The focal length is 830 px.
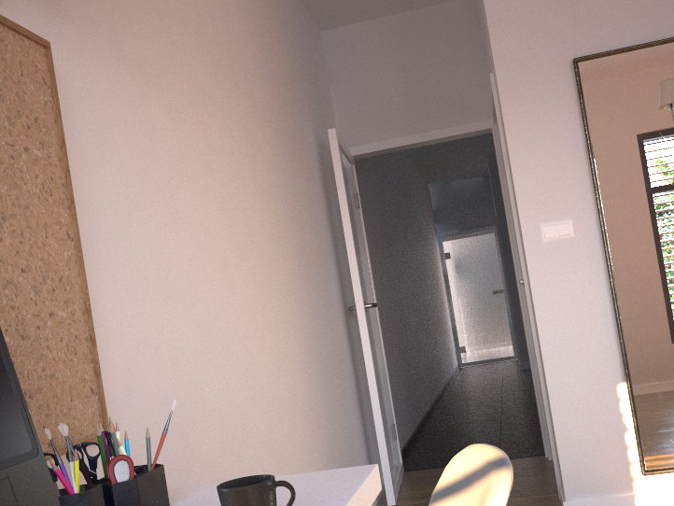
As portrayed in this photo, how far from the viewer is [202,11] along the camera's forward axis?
301cm

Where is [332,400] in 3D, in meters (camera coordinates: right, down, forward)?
(-0.02, 0.71, 3.96)

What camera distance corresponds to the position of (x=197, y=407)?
2294 millimetres

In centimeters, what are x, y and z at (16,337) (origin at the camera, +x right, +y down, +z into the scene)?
(-56, 15, 143)

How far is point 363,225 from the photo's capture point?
5365 mm

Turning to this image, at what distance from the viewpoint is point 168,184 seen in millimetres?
2389

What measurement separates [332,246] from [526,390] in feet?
15.4

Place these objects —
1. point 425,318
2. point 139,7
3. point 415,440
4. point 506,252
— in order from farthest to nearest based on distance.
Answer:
point 506,252 > point 425,318 > point 415,440 > point 139,7

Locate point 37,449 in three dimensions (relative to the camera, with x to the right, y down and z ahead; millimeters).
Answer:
(-416, 273, 1131)

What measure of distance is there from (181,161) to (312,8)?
9.27 ft

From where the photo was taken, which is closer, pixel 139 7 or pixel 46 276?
pixel 46 276

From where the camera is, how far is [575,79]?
12.2ft

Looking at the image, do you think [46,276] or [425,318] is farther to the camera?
[425,318]

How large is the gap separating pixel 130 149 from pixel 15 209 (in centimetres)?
69

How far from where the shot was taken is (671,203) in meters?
3.61

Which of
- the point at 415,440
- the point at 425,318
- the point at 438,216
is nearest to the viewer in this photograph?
the point at 415,440

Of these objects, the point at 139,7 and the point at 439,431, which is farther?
the point at 439,431

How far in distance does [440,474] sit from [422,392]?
2.63 meters

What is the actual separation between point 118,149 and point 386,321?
421cm

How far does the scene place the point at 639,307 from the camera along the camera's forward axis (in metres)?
3.61

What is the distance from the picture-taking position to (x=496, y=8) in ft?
12.5

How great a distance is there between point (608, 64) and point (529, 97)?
1.17ft

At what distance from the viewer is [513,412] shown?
719 cm
